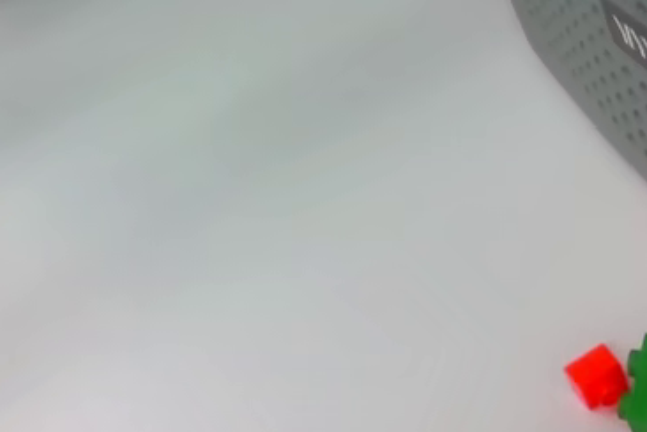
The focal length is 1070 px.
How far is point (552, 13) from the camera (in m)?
0.39
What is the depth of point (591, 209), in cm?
40.6
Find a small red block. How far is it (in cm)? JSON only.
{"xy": [596, 374], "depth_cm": 34.6}
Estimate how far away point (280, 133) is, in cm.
51.7
